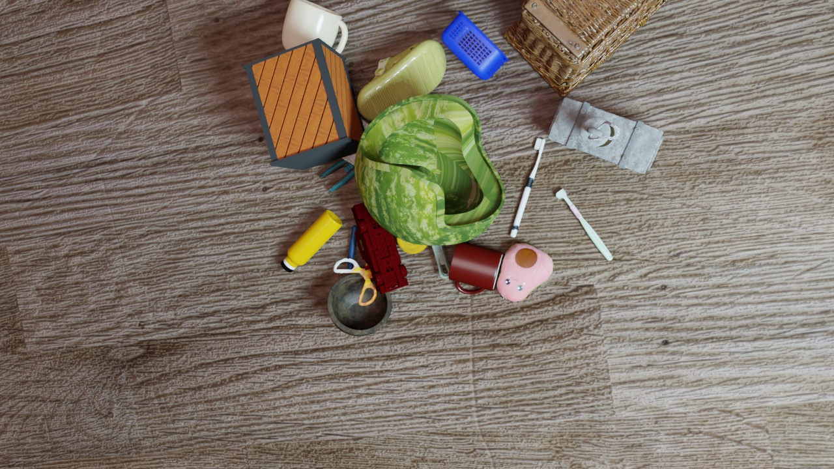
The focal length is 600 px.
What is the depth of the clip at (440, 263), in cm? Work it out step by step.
Edges: (437, 245), (446, 278)
Actual size across the view: about 6.5 cm
Size in the image = sqrt((446 - 437)^2 + (278 - 245)^2) = 34 px
Distance from the camera = focal length * actual size / size in the image = 600 * 6.5 / 34 = 114.7 cm
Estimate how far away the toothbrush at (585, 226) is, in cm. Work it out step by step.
Edges: (558, 190), (612, 259)
Actual size across the view: about 15.7 cm
Size in the image = sqrt((612 - 558)^2 + (259 - 190)^2) = 88 px
Distance from the camera = focal length * actual size / size in the image = 600 * 15.7 / 88 = 107.0 cm
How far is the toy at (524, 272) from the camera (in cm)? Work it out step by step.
Edges: (521, 243), (521, 301)
Actual size across the view: about 10.5 cm
Size in the image = 301 - 243 = 58 px
Distance from the camera = focal length * actual size / size in the image = 600 * 10.5 / 58 = 108.6 cm
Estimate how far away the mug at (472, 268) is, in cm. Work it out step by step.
Edges: (480, 245), (467, 293)
Actual size across the view: about 9.1 cm
Size in the image = sqrt((480 - 467)^2 + (293 - 245)^2) = 50 px
Distance from the camera = focal length * actual size / size in the image = 600 * 9.1 / 50 = 109.2 cm
